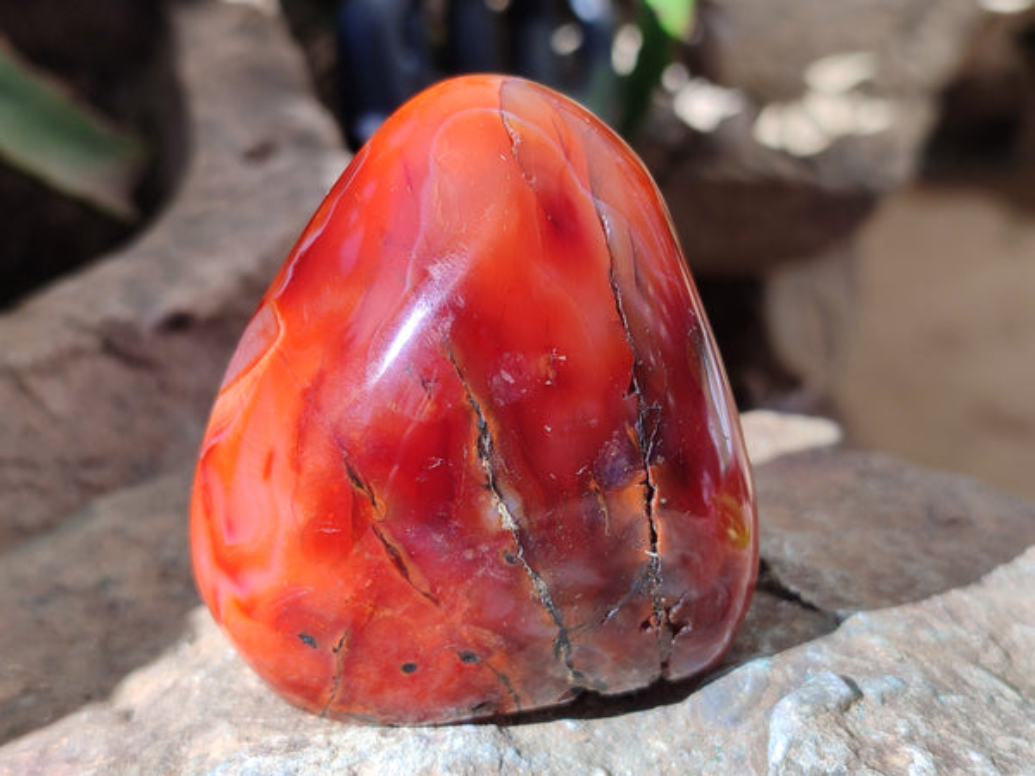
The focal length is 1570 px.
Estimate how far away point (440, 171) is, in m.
0.229
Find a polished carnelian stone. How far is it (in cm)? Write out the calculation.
Position in the image: (476, 433)
Endpoints: (430, 718), (533, 87)
Size in the image = √((533 − 430)² + (718 − 87)²) = 639 px
True size ≈ 9.3 cm
Distance from the camera = focal length × true size ÷ size in the image = 1570 × 9.3 ÷ 639 = 22.8 cm
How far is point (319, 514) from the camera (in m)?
0.226
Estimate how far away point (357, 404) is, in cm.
22.3
